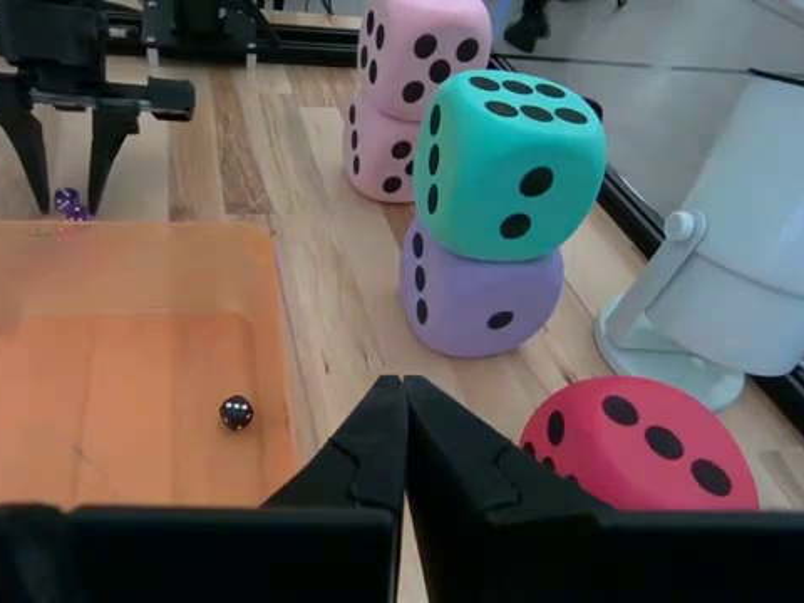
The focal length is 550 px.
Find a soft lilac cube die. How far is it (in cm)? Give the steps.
Location: (486, 300)
Endpoints: (399, 282), (552, 313)
Size in pixels = sqrt((552 - 399)^2 + (313 - 282)^2) = 156 px
Physical size: about 10.0 cm
Depth = focal length * physical size / size in pixels = 550 * 10.0 / 156 = 35.3 cm
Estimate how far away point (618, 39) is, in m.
3.84
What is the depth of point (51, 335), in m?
0.33
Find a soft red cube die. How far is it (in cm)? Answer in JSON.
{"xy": [637, 451], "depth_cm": 23.6}
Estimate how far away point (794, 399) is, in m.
0.37
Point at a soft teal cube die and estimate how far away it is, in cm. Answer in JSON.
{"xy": [510, 154], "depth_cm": 25.9}
